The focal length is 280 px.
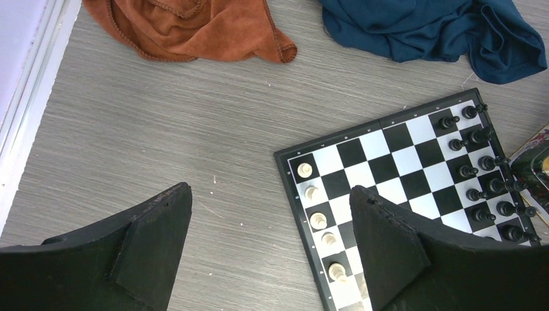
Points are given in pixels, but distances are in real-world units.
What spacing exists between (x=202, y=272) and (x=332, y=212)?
179 mm

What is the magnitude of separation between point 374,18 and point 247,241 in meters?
0.309

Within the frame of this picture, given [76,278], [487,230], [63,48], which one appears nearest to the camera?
[76,278]

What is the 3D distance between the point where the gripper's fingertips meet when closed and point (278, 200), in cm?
21.6

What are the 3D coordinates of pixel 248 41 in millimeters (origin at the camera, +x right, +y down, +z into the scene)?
(-32, -147, 353)

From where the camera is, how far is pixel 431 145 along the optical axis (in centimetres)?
35.6

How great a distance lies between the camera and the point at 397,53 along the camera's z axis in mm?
360

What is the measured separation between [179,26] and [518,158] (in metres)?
0.468

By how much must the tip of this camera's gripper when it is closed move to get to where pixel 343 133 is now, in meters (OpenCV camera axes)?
(0.090, -0.048, 0.207)

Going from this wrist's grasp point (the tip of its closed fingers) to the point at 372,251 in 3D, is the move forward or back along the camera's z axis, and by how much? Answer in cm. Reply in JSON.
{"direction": "back", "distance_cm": 3.6}

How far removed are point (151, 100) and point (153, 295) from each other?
0.320 m

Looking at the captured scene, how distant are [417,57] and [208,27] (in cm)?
27.4

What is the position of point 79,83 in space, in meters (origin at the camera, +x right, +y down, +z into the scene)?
(-0.261, -0.098, 0.372)

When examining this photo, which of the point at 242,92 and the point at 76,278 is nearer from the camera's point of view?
the point at 76,278

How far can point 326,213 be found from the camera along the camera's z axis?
0.345 meters

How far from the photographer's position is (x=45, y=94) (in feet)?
1.219

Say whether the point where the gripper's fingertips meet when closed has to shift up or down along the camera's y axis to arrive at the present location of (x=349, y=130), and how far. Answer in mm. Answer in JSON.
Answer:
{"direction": "up", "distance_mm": 52}

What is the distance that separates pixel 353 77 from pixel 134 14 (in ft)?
0.960

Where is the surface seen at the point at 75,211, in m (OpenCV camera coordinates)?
(-0.255, 0.070, 0.356)

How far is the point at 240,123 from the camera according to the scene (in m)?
0.371

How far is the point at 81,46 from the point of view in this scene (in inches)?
14.81

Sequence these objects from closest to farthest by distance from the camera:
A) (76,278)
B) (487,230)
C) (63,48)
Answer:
1. (76,278)
2. (487,230)
3. (63,48)

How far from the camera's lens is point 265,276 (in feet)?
1.157

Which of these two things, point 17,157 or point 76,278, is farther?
point 17,157

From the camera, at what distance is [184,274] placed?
35.1 centimetres

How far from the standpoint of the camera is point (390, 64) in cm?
38.2
